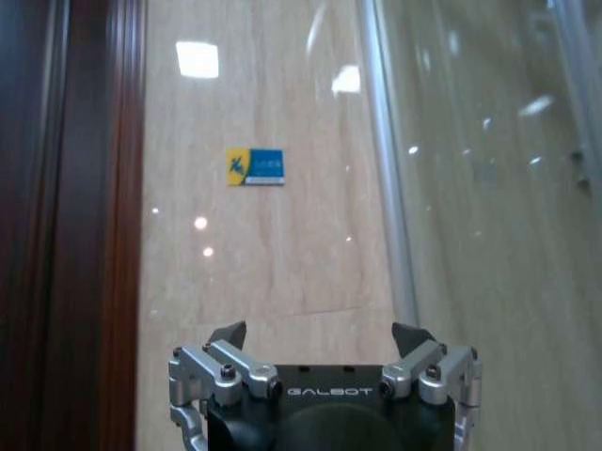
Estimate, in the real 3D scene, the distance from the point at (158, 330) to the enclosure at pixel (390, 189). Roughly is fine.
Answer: A string stretched from the point at (158, 330) to the enclosure at pixel (390, 189) would measure 637 millimeters.
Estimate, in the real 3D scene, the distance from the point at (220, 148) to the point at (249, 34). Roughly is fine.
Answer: A string stretched from the point at (220, 148) to the point at (249, 34) would measure 284 millimeters.
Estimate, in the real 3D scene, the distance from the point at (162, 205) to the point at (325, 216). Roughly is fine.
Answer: A string stretched from the point at (162, 205) to the point at (325, 216) would measure 406 millimeters.
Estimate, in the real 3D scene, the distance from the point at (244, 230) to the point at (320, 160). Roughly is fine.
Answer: A string stretched from the point at (244, 230) to the point at (320, 160) would measure 255 millimeters.
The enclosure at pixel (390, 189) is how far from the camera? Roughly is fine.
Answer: The enclosure at pixel (390, 189) appears at a camera distance of 843 millimeters.
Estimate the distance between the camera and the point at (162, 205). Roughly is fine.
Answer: In camera coordinates, the point at (162, 205) has a depth of 727 millimeters.
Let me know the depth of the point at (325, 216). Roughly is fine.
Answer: From where the picture was taken, the point at (325, 216) is about 816 millimeters away.
